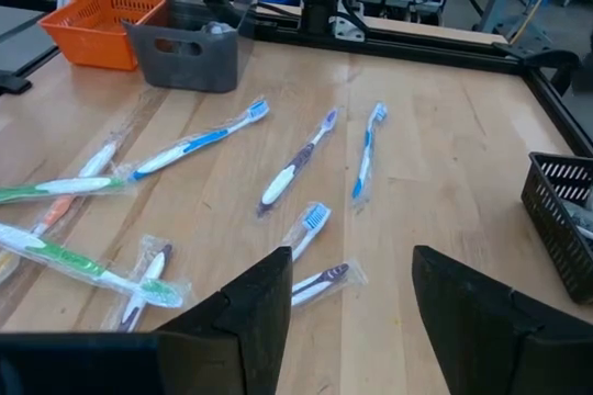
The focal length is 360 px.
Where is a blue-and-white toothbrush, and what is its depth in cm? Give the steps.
Position in the image: (255, 113)
Edge pixels: (129, 177), (267, 105)
Apparent size = √((267 − 129)² + (177 − 105)²) = 156 px
Physical size ≈ 17.9 cm
Distance = focal length × physical size / apparent size = 360 × 17.9 / 156 = 41.3 cm
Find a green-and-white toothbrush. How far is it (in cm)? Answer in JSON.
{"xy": [13, 239], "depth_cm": 26.3}
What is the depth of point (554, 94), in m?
0.534
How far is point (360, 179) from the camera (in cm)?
37.3
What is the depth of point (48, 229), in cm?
29.7
